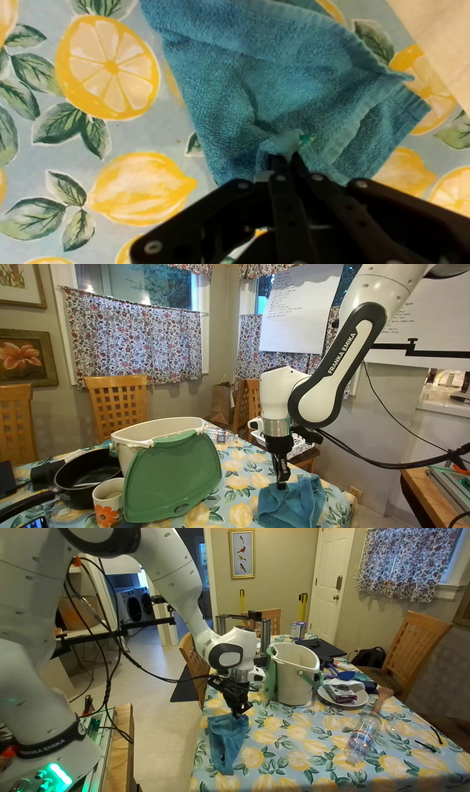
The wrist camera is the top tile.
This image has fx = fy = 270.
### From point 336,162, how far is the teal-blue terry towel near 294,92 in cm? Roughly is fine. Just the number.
7

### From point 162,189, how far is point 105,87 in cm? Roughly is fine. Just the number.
9

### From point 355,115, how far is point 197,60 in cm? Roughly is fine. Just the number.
13

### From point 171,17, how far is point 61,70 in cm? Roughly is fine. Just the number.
10

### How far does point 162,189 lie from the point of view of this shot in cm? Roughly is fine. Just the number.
23

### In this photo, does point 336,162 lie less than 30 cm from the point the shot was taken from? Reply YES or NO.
YES

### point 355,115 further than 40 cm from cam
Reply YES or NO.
NO

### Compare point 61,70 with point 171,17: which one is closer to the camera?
point 171,17

